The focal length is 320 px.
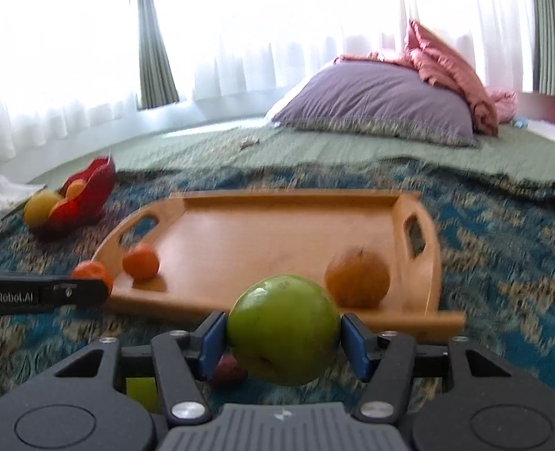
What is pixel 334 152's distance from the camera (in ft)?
2.548

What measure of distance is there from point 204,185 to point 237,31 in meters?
1.392

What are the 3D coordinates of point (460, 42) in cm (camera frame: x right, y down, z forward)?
(93.2, -96.0, 128.2)

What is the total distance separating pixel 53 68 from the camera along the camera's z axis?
108.4 cm

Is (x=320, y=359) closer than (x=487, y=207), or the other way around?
(x=320, y=359)

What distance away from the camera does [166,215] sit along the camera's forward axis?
44.9cm

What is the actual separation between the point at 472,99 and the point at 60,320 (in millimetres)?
1133

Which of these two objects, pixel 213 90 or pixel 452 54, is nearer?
pixel 452 54

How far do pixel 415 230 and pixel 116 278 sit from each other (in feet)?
1.136

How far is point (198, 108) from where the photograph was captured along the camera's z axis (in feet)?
6.037

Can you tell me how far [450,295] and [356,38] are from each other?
1.585m

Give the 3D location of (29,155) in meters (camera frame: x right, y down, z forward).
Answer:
(-1.048, -0.310, 1.053)

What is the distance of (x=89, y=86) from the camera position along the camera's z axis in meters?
1.321

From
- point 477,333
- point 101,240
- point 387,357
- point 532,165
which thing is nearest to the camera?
point 387,357

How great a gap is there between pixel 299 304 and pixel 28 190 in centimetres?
101.0

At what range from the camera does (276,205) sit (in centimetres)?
46.1

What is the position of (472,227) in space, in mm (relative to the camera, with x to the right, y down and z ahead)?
(239, 0, 347)

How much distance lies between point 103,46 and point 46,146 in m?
0.654

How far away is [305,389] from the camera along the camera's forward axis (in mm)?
193

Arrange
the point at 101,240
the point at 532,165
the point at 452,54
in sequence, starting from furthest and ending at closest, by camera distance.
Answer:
the point at 452,54
the point at 532,165
the point at 101,240

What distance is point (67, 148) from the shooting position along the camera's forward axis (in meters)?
1.273

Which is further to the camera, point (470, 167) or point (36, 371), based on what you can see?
point (470, 167)

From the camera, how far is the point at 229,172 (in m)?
0.664
